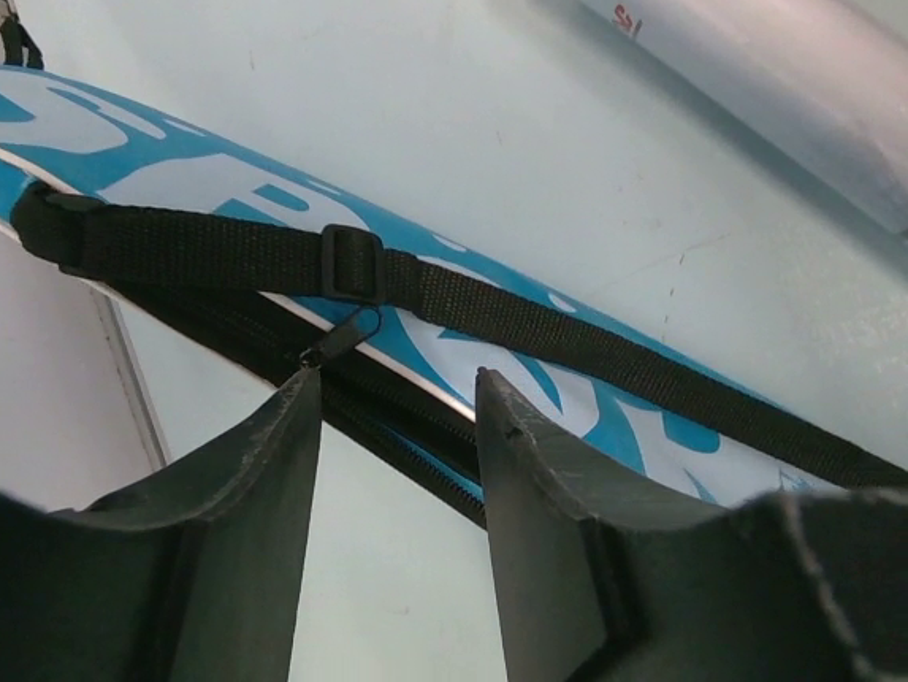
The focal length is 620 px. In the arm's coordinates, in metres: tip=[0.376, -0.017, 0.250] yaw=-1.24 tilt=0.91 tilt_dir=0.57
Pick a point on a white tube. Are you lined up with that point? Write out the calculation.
White tube: pixel (801, 64)
Going straight down, the gripper lands at: (432, 366)
Error right in the image ~ 0.136 m
Error up in the image ~ 0.126 m
Image right, in the arm's axes = (cos(yaw), sin(yaw)) = (cos(-1.24), sin(-1.24)) = (0.325, -0.946)
Image up, in the arm's axes = (-sin(yaw), cos(yaw)) = (0.946, 0.325)
Move = error right * image right + error up * image up = 0.136 * (0.325, -0.946) + 0.126 * (0.946, 0.325) = (0.163, -0.088) m
Target = tip + move = (0.376, -0.017) + (0.163, -0.088) = (0.539, -0.105) m
Distance to move = sqrt(0.163**2 + (-0.088)**2) = 0.185 m
Lined up (within 0.02 m)? 0.185 >= 0.02, so no
